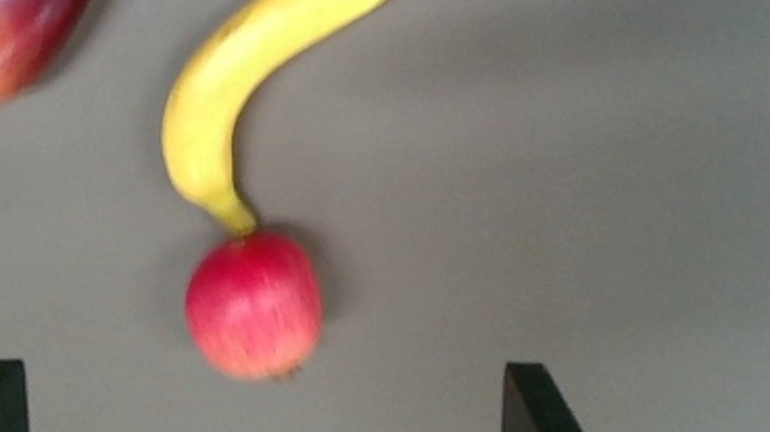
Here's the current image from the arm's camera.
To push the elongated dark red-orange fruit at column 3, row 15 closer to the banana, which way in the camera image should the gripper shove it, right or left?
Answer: right
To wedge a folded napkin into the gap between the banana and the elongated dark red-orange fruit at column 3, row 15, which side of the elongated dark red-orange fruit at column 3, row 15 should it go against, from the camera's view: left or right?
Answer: right
